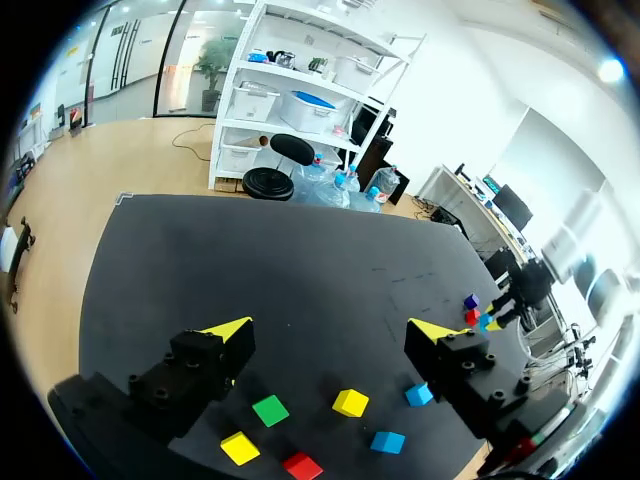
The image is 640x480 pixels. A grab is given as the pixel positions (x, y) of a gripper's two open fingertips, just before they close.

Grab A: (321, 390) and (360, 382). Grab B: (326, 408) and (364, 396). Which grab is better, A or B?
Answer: B

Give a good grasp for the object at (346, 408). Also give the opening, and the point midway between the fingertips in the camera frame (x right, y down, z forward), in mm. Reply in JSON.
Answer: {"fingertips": [[345, 425], [351, 382]], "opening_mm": 64, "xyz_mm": [25, 209, 216]}

